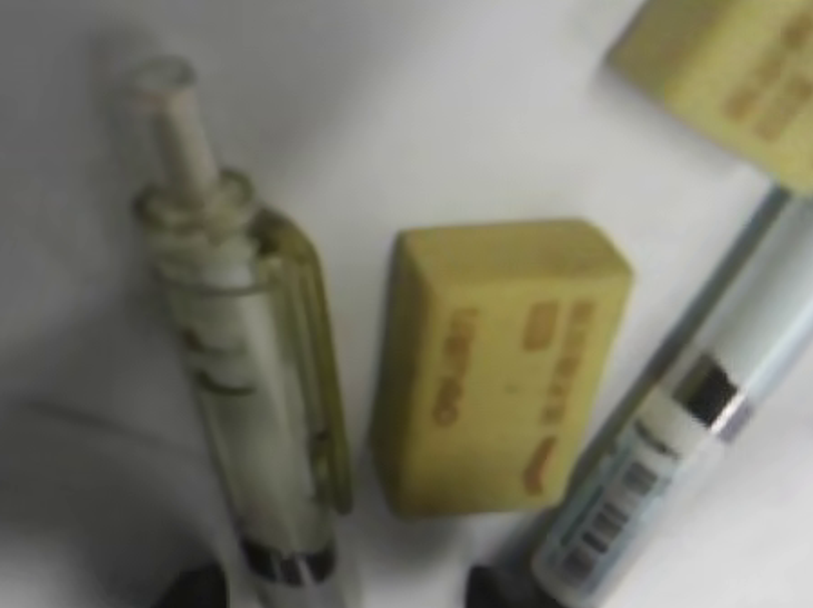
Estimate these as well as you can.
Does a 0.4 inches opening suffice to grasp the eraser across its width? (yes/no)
No.
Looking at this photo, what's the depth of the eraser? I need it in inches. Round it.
3 inches.
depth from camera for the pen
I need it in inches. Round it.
4 inches.
